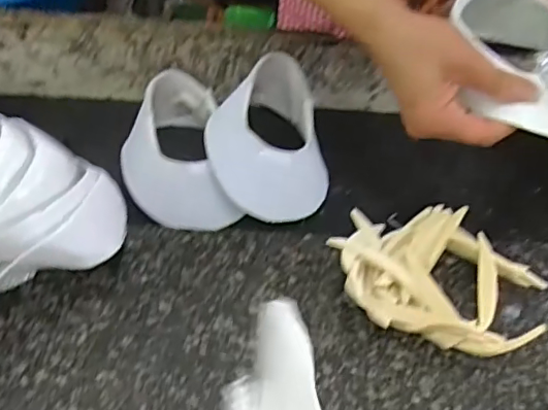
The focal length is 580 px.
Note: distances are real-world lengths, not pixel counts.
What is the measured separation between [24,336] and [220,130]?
9.16 inches

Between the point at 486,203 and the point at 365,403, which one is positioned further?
the point at 486,203

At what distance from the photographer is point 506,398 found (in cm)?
40.3

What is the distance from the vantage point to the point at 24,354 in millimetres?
413

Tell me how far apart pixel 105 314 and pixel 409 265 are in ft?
0.767

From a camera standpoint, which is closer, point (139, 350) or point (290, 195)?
point (139, 350)

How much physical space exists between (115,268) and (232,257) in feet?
0.312

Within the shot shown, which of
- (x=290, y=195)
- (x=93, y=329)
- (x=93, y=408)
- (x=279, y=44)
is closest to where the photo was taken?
(x=93, y=408)

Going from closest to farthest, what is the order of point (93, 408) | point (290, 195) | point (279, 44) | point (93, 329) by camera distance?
point (93, 408)
point (93, 329)
point (290, 195)
point (279, 44)

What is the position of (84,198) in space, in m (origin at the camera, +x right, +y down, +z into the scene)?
(-0.141, -0.005, 0.429)

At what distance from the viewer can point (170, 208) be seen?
51.9 centimetres

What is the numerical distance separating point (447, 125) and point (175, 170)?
251mm

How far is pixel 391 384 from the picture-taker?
40.8 cm

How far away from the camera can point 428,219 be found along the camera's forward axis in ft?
1.513

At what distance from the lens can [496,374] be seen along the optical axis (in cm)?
41.5

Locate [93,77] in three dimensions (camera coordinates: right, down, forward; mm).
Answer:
(-194, -137, 618)

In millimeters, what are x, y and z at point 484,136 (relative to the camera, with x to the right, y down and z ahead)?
(147, -48, 401)

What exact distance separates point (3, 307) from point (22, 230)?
0.252 feet

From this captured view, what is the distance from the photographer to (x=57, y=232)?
413 millimetres

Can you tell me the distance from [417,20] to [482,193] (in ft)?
0.740

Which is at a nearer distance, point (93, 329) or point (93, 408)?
point (93, 408)

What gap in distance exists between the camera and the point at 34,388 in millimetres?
396

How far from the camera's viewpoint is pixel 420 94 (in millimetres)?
404
